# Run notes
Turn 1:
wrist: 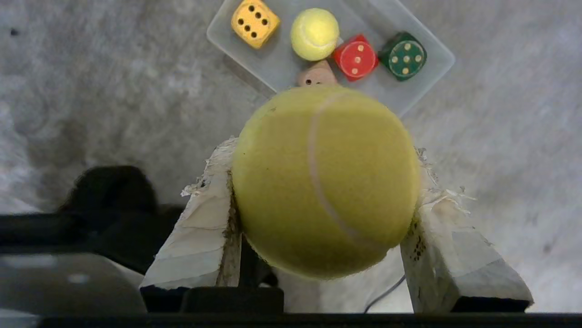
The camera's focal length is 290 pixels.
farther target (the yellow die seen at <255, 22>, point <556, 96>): point <556, 96>
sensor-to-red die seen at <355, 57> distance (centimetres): 37.9
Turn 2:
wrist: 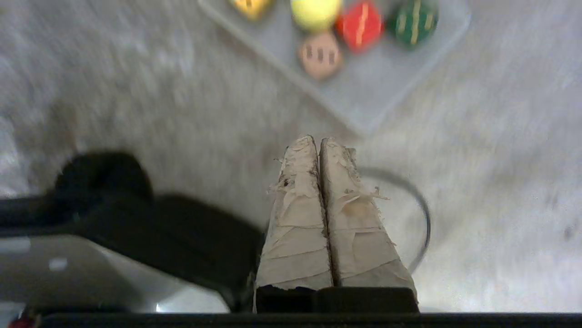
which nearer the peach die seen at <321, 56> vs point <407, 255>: peach die seen at <321, 56>
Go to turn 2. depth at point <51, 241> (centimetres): 28.3
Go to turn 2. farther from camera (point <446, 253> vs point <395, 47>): point <446, 253>
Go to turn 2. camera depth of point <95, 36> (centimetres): 41.8
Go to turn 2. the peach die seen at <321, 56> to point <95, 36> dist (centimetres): 32.8
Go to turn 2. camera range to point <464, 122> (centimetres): 44.3
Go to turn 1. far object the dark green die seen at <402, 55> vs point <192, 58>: point <192, 58>
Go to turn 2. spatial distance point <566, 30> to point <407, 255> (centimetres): 41.5
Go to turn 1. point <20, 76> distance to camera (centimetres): 46.4
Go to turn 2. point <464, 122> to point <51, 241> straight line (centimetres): 54.1
